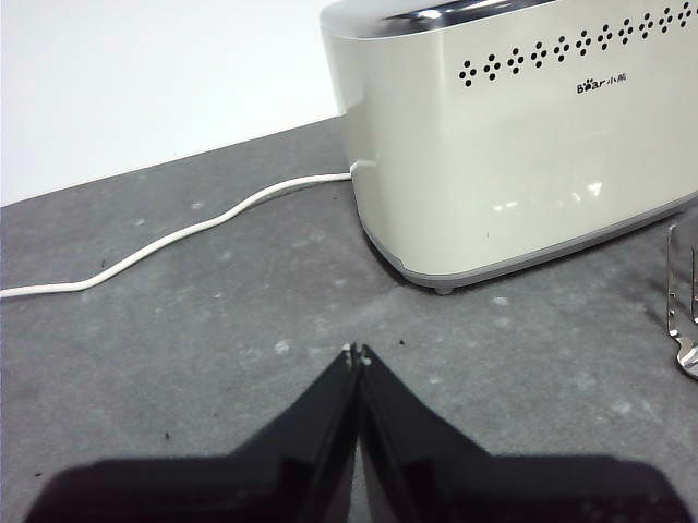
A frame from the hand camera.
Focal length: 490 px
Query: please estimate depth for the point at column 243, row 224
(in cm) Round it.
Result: That's 51 cm.
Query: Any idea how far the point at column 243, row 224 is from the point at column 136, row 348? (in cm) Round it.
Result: 18 cm
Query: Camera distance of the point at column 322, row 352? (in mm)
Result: 319 mm from the camera.
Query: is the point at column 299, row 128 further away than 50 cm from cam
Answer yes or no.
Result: yes
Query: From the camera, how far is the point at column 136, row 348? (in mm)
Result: Depth: 363 mm.
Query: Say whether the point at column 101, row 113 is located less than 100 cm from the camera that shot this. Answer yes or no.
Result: yes
